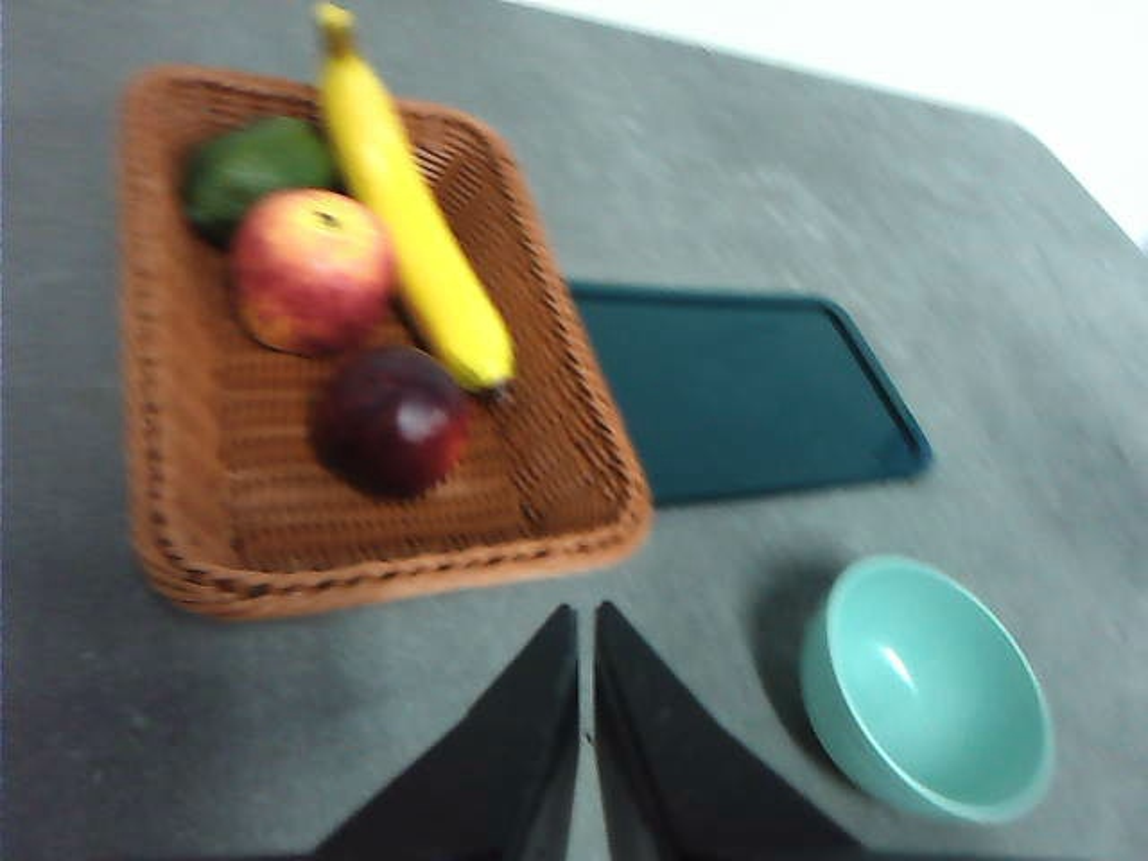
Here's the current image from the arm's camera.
<question>Looking at the red-orange fruit at (x=309, y=269), how wide is it? I need it in metres.</question>
<answer>Roughly 0.068 m</answer>
<question>How wide should I open the fingers to get around the dark maroon plum at (x=391, y=422)? I need it in metres.</question>
<answer>Roughly 0.060 m</answer>
<question>Estimate the distance from the camera to the dark maroon plum at (x=391, y=422). I need it in metres.</question>
<answer>Roughly 0.324 m</answer>
<question>distance from camera to the dark teal tray at (x=745, y=393)? I need it in metres.</question>
<answer>Roughly 0.520 m</answer>
<question>Say which is nearer to the lens: the brown wicker basket at (x=200, y=487) or the green fruit at (x=253, y=165).</question>
<answer>The brown wicker basket</answer>
